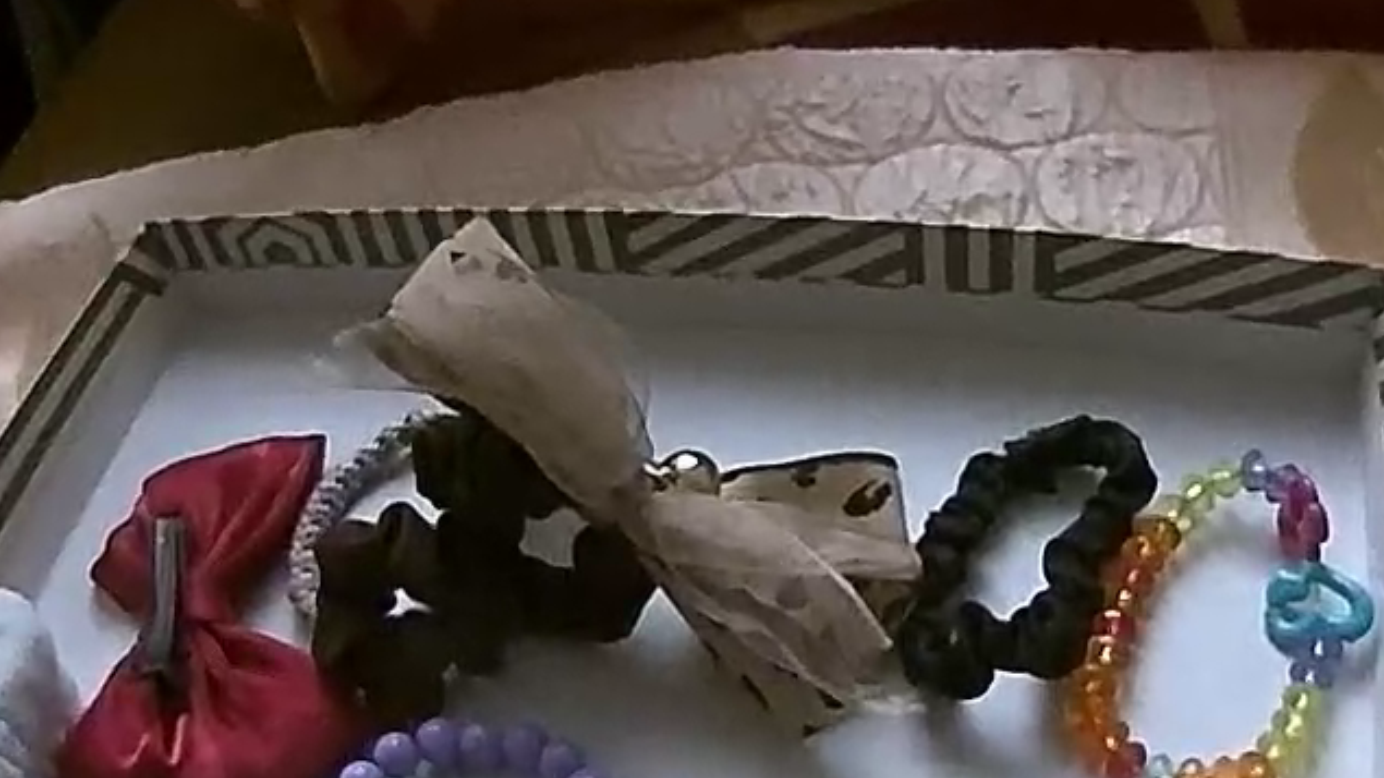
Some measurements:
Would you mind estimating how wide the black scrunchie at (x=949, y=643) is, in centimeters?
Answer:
I'd estimate 3.7 cm.
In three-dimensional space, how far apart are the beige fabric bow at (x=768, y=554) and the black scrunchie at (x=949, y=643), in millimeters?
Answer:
That's roughly 38 mm.
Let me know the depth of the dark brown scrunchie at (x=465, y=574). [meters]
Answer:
0.260 m.
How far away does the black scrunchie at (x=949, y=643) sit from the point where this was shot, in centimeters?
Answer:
Approximately 24.8 cm.
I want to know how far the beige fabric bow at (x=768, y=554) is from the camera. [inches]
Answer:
The depth is 9.6 in.
